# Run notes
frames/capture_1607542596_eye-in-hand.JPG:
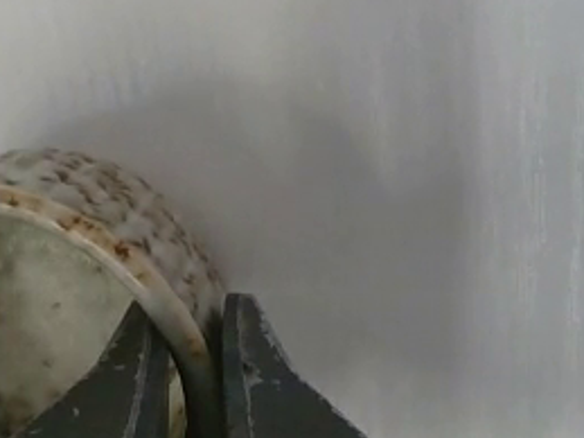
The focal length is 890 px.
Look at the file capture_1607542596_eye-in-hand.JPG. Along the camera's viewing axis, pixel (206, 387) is 12 centimetres out.
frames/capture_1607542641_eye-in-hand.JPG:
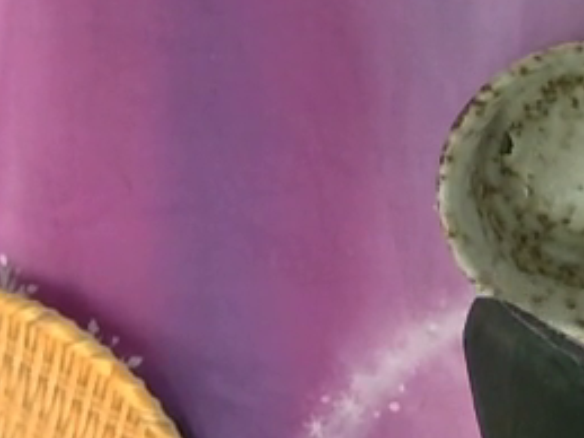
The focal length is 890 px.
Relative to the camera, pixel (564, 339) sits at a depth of 13 centimetres.
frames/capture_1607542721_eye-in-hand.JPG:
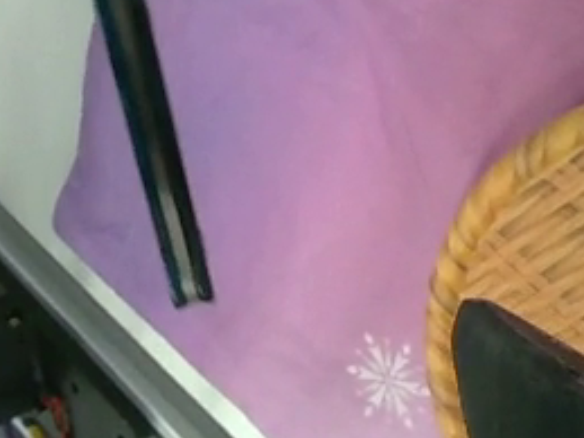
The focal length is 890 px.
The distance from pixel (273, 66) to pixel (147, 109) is 17 centimetres.
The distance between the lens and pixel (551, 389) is 11 centimetres.
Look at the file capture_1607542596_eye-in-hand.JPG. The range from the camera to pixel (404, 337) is 14 centimetres.
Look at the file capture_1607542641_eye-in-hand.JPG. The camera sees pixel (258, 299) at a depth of 29 centimetres.
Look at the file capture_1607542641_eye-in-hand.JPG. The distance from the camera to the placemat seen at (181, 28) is 27 centimetres.
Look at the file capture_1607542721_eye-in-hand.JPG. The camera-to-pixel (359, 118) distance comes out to 28 centimetres.
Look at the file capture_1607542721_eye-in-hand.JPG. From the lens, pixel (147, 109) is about 13 centimetres away.
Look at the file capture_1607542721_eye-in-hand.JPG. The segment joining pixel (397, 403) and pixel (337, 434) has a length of 4 centimetres.
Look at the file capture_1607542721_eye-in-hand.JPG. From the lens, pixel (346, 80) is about 28 centimetres away.
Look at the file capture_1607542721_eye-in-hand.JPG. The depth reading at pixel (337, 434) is 34 centimetres.
